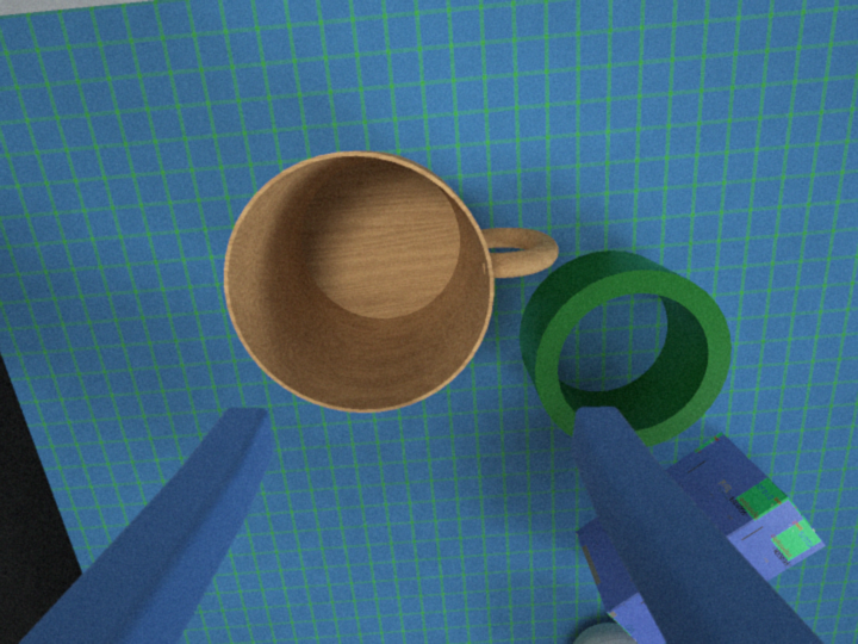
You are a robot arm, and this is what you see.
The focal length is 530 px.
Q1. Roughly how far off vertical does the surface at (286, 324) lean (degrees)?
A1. 2 degrees.

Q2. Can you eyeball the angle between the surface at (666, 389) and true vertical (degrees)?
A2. 0 degrees.

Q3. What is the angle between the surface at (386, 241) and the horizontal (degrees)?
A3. 0 degrees.

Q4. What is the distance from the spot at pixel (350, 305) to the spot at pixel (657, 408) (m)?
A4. 0.18 meters.

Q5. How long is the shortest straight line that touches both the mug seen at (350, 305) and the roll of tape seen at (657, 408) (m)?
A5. 0.03 meters.

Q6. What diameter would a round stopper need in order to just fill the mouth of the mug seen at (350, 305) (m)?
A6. 0.10 meters.

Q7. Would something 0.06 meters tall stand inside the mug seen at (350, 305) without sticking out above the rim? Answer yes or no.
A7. Yes.

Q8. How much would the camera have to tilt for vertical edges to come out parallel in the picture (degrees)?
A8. 71 degrees.

